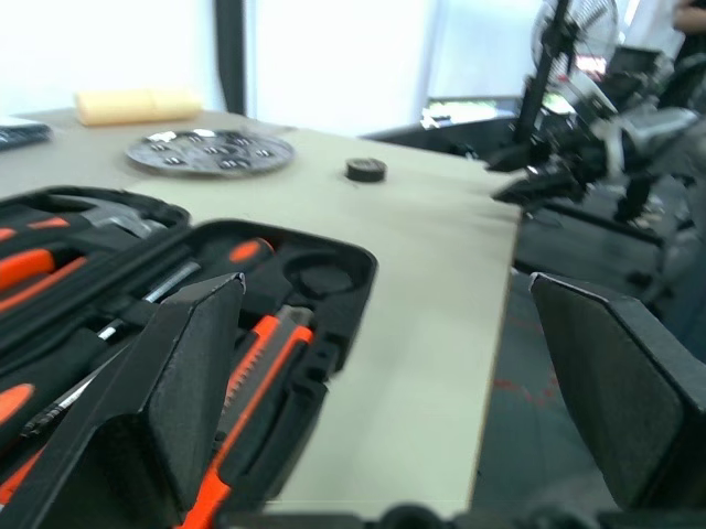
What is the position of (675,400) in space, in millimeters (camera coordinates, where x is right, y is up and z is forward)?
(45, -19, 60)

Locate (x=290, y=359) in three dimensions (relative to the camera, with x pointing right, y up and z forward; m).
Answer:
(-0.030, -0.044, 0.210)

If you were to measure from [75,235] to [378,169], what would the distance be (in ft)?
1.111

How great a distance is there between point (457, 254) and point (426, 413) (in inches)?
7.25

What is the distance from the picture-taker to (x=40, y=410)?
0.170 metres

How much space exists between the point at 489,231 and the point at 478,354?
19.0 centimetres

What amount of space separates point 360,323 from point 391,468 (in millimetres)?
82

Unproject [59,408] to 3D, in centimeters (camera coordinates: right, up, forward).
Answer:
(-11.6, -5.5, 17.0)

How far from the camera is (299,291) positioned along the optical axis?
0.269m

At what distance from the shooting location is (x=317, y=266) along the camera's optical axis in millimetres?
299

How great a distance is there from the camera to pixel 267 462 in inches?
6.07

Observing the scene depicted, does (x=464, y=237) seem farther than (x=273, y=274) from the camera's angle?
Yes

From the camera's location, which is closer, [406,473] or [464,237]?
[406,473]

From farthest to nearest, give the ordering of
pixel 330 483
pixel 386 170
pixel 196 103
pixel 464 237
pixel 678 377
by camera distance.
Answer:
1. pixel 196 103
2. pixel 386 170
3. pixel 464 237
4. pixel 330 483
5. pixel 678 377

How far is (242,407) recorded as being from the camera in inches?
7.13

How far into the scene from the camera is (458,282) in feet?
1.067

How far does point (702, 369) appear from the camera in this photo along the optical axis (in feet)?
0.207

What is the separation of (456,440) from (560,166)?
0.344 meters

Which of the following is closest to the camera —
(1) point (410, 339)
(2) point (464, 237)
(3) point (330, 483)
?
(3) point (330, 483)

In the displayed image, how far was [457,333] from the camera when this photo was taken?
10.60 inches

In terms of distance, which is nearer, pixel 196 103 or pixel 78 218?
pixel 78 218

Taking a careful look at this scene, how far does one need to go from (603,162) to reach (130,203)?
42.9 centimetres

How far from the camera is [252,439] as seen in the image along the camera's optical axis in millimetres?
169
